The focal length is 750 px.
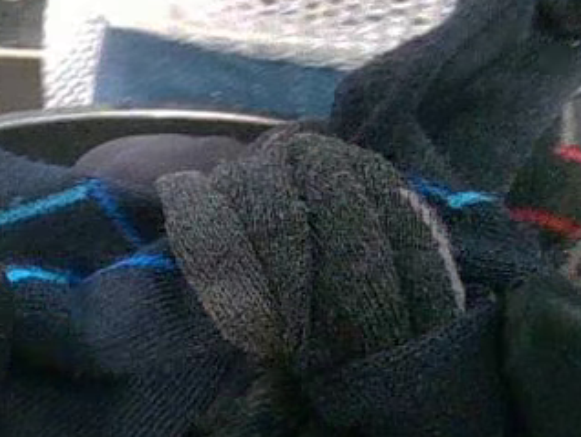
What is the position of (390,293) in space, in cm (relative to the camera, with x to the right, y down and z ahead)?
(1.2, 0.9, 9.5)

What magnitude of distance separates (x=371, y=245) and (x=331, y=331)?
0.040 ft

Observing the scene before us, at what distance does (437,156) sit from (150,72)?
20.1 cm

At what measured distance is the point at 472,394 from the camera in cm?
10.0

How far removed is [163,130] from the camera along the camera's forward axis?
0.852ft

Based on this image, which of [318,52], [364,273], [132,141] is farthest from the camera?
[318,52]

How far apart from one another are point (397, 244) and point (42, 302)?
0.160 ft

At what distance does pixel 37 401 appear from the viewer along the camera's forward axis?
10.0 cm

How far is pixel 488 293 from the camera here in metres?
0.104

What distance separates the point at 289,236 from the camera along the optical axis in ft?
0.320

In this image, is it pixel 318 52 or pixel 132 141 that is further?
pixel 318 52

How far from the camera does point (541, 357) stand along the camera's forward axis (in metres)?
0.092

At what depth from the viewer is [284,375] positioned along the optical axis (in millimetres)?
100

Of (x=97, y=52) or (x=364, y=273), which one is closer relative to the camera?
(x=364, y=273)

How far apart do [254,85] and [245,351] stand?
195mm

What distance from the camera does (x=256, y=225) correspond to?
99 mm

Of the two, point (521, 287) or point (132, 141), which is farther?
point (132, 141)

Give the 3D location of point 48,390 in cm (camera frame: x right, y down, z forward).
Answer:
(-3.4, 2.4, 10.1)

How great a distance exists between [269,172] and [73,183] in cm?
3.0

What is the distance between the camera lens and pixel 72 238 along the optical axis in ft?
0.357

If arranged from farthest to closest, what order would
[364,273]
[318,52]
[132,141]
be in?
[318,52], [132,141], [364,273]

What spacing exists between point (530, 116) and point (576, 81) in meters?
0.014

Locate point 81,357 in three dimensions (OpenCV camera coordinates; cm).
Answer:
(-2.9, 1.9, 10.0)
